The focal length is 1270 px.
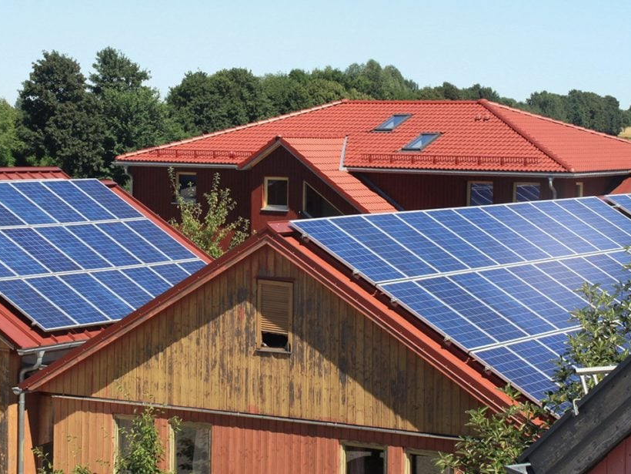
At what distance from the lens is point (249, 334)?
21.6 m

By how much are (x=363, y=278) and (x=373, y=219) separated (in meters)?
3.12

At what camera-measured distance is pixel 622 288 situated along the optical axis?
16.2m

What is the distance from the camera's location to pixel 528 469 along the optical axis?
38.2 ft

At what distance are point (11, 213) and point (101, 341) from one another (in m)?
7.59

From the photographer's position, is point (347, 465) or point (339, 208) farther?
point (339, 208)

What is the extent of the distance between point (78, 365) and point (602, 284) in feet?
31.8

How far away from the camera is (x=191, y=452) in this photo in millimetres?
22488

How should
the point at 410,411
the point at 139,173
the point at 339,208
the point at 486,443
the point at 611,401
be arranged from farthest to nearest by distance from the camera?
1. the point at 139,173
2. the point at 339,208
3. the point at 410,411
4. the point at 486,443
5. the point at 611,401

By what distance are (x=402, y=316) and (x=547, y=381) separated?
2.59m

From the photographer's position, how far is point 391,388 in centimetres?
2019

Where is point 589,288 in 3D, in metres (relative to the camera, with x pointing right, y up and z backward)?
(3.45, -0.65, -16.10)

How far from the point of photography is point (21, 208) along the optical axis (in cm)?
2948

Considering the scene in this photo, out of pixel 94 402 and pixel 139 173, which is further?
pixel 139 173

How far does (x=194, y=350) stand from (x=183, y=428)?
4.74 ft

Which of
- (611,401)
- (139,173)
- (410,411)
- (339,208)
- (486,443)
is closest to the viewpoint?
(611,401)

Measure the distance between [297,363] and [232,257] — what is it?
210 centimetres

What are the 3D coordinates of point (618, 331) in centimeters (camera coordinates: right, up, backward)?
(366, -113, -1543)

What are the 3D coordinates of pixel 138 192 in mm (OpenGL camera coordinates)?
(-7939, 1998, -57020)

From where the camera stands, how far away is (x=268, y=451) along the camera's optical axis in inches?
849

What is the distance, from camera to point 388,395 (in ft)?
66.4

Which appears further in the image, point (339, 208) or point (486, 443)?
point (339, 208)

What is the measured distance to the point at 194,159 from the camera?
55.0m
